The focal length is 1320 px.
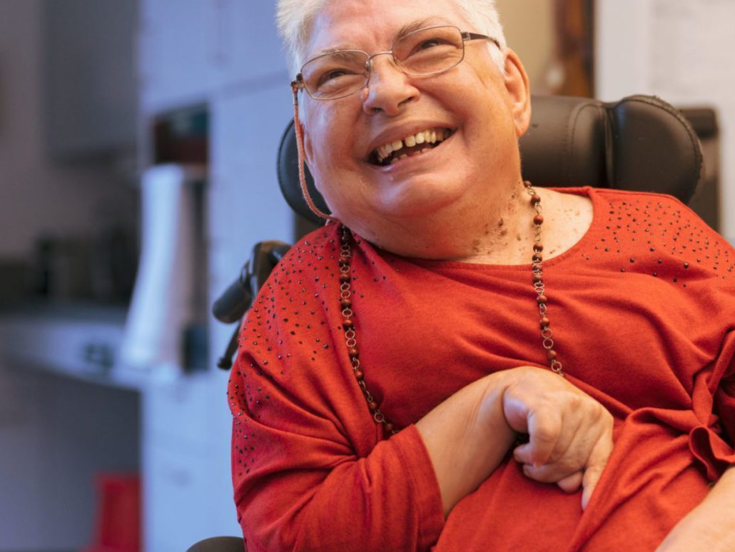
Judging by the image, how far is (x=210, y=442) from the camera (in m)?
3.28

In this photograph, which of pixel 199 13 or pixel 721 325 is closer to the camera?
pixel 721 325

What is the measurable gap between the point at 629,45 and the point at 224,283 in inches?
52.2

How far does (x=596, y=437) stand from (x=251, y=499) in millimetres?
293

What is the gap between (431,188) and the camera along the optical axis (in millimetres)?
1186

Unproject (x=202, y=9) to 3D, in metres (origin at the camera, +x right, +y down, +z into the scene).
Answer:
(-0.41, -0.67, 3.37)

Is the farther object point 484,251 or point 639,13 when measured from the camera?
point 639,13

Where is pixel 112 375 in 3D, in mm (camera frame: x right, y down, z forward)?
(-730, 287, 3838)

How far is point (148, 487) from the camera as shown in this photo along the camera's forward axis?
3724mm

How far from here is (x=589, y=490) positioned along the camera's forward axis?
1.08 metres

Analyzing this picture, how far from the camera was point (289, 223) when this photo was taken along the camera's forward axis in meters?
2.85

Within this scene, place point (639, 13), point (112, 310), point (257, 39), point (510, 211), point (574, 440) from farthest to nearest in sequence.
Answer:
point (112, 310)
point (257, 39)
point (639, 13)
point (510, 211)
point (574, 440)

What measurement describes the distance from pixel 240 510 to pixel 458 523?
0.19m

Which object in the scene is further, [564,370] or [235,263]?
[235,263]

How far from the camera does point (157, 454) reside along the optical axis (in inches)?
143

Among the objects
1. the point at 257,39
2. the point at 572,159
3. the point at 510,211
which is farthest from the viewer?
the point at 257,39

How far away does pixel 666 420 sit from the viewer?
3.77ft

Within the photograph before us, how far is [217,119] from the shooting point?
326 cm

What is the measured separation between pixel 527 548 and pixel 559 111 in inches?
24.9

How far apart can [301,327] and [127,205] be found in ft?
13.6

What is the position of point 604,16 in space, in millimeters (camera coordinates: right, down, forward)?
(405, -443, 2250)

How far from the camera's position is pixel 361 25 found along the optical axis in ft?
3.94

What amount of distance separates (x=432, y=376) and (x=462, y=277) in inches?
4.4
